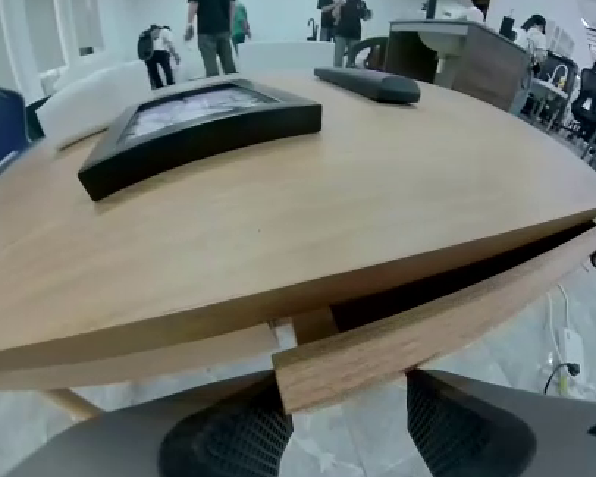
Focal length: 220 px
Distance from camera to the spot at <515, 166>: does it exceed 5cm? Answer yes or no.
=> Yes
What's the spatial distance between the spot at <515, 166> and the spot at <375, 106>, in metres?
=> 0.117m
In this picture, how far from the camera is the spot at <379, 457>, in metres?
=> 0.274m
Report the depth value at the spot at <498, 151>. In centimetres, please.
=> 11.0cm
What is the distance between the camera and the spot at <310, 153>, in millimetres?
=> 94mm
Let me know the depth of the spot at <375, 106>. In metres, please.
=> 0.161m
